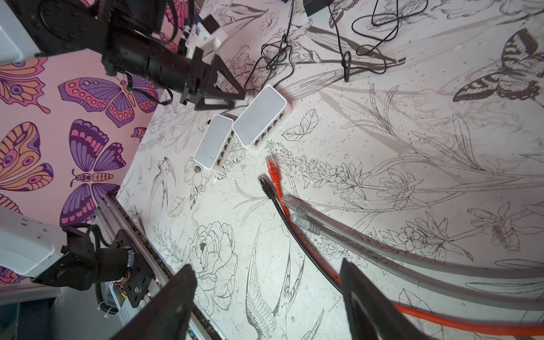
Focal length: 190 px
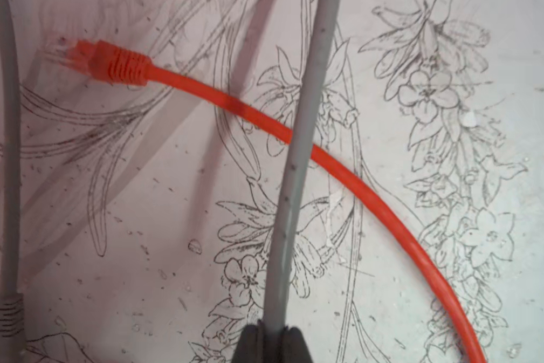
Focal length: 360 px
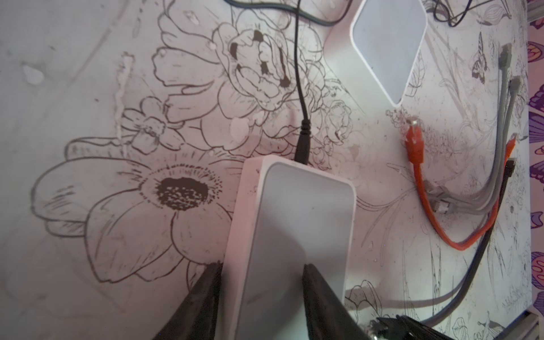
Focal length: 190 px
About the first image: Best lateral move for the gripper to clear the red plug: left.
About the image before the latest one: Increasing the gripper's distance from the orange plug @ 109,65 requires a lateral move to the right.
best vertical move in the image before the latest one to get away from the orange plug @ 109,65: down
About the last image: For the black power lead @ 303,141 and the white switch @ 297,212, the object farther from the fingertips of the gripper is the black power lead.
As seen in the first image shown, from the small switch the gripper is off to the right.
